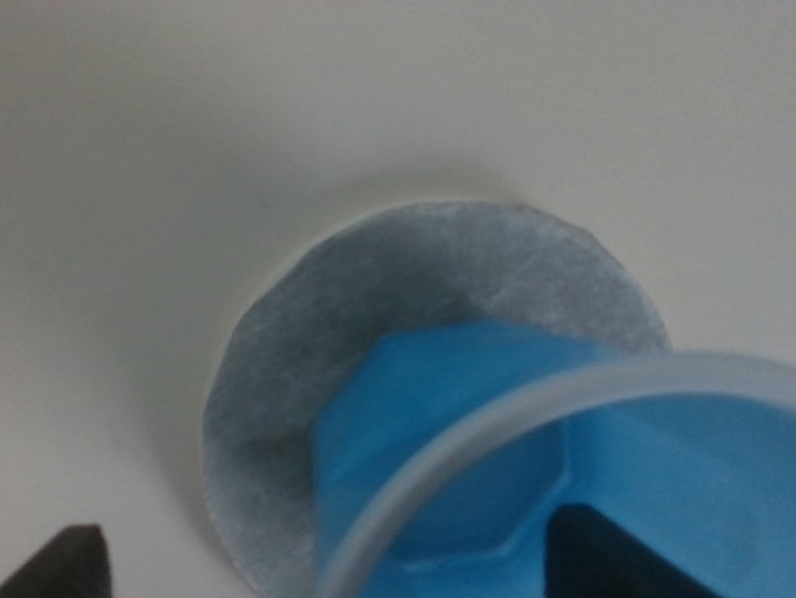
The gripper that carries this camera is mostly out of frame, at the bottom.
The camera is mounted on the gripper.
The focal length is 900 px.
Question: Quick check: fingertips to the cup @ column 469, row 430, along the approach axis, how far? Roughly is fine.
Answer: 4 centimeters

